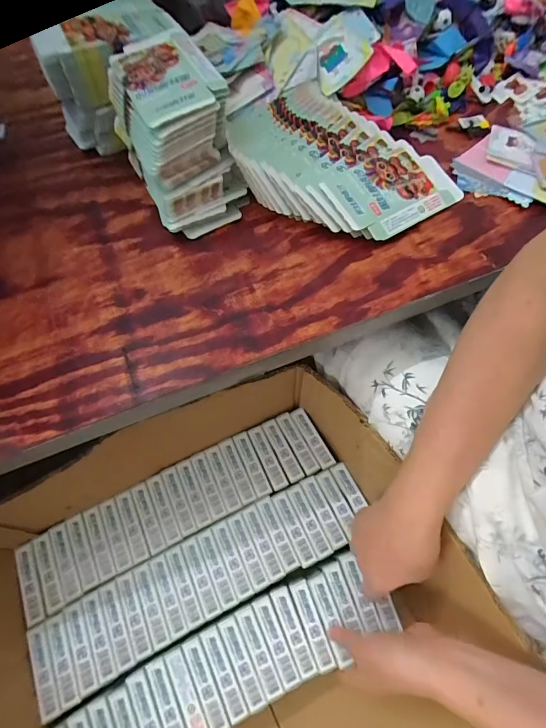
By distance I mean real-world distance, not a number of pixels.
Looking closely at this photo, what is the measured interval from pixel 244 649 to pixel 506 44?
82.3 centimetres

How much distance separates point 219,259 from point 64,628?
44.7cm

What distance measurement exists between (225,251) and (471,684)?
0.43 metres

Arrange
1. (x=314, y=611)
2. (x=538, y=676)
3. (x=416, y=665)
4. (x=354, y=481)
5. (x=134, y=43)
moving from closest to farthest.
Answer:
(x=538, y=676), (x=416, y=665), (x=134, y=43), (x=314, y=611), (x=354, y=481)

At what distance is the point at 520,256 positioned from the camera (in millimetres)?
303

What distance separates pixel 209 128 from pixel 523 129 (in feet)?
1.25

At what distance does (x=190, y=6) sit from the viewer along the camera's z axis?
54.2 centimetres

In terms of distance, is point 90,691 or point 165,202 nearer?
point 165,202

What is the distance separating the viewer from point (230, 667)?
431mm

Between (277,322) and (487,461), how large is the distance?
0.713 ft

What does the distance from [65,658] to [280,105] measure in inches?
24.84

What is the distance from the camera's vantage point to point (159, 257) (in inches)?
15.66

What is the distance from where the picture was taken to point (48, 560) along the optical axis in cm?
47.8

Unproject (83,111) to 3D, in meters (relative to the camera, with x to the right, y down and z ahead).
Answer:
(-0.209, -0.279, 0.432)

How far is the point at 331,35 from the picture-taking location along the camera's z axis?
1.414 feet

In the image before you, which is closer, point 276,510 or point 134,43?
point 134,43

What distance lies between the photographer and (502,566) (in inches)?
13.64

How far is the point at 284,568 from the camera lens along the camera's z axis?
18.44 inches

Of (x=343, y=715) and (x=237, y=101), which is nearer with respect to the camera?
(x=237, y=101)

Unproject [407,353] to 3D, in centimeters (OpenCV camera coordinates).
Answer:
(14.2, -1.1, 41.4)

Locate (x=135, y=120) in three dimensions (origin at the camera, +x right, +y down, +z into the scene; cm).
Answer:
(-12.2, -21.6, 34.7)

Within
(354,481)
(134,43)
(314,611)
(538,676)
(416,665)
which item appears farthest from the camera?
(354,481)

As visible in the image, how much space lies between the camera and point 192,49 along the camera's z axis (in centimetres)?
37.8
